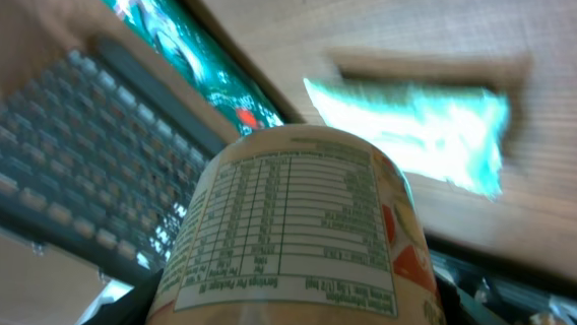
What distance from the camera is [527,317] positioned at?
12.83 inches

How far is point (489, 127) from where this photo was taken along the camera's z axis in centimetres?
15.8

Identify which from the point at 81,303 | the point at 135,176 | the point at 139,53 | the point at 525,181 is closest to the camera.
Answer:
the point at 525,181

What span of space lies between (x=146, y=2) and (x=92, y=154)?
0.923 ft

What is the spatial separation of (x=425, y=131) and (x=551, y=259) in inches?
7.39

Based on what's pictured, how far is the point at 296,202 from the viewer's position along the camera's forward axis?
7.0 cm

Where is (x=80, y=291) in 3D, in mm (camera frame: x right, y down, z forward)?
(-573, 358, 917)

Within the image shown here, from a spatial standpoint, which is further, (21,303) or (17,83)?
(21,303)

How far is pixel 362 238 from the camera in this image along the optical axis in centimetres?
6.6

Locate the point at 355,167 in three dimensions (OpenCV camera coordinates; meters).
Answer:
(0.016, 0.001, 0.080)

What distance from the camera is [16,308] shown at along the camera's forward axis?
0.832 meters

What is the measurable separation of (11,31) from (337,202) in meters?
0.899

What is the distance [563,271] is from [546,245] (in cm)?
4.3

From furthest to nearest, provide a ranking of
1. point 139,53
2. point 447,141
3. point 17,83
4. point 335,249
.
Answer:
point 17,83, point 139,53, point 447,141, point 335,249

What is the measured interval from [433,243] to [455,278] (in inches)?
1.79

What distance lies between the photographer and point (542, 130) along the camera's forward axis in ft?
0.538

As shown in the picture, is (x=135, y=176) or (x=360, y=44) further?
(x=135, y=176)

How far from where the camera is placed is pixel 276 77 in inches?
11.36

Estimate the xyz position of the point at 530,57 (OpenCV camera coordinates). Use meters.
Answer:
(0.104, -0.045, 0.138)

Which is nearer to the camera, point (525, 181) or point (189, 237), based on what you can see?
point (189, 237)

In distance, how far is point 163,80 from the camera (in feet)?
1.664

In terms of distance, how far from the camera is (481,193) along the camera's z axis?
0.244 m

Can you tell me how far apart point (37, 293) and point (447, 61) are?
3.514 feet
